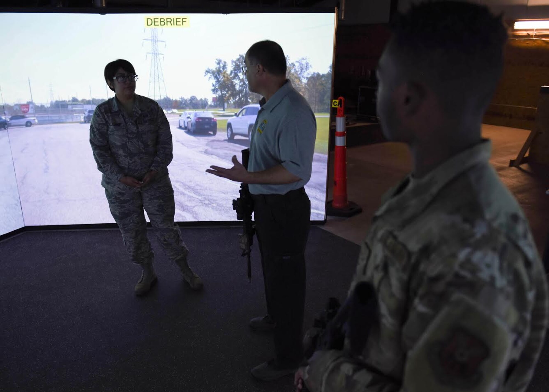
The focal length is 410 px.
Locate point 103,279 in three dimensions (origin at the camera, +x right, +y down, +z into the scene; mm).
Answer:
(-1281, 626, 3072)

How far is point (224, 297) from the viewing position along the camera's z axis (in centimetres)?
282

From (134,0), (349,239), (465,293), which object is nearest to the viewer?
(465,293)

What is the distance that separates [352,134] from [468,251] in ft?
26.5

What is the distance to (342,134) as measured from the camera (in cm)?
417

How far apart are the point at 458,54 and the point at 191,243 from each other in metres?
3.29

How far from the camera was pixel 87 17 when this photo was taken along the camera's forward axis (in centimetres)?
326

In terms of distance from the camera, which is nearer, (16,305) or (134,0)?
(16,305)

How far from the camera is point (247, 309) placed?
2.68 m

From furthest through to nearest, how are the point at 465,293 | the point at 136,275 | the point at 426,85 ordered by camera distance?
the point at 136,275 → the point at 426,85 → the point at 465,293

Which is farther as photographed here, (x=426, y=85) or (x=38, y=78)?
(x=38, y=78)

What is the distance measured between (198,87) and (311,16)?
1.12 meters

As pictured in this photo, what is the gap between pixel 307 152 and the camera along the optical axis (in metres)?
1.81

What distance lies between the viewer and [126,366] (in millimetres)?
2188

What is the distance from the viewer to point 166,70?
3.48 metres

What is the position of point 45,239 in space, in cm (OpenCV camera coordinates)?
(-209, 40, 376)

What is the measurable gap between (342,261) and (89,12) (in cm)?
281

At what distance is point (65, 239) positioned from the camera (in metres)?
3.77

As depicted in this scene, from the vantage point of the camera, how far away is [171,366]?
7.18 feet

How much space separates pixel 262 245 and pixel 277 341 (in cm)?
49

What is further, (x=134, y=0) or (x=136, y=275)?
(x=134, y=0)

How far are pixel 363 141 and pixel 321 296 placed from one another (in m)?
6.16

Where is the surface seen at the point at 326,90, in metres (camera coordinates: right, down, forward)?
(0.46, -0.93, 3.61)
